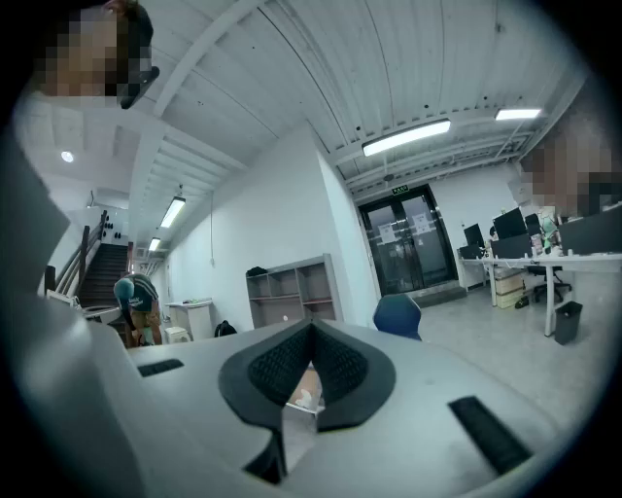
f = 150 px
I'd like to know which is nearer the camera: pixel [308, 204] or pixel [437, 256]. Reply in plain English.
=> I'd say pixel [308, 204].
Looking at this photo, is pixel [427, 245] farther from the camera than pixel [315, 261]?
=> yes
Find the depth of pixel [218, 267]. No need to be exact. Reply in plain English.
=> The camera is 6 ft from pixel [218, 267].
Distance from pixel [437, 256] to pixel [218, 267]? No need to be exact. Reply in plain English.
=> approx 14 ft
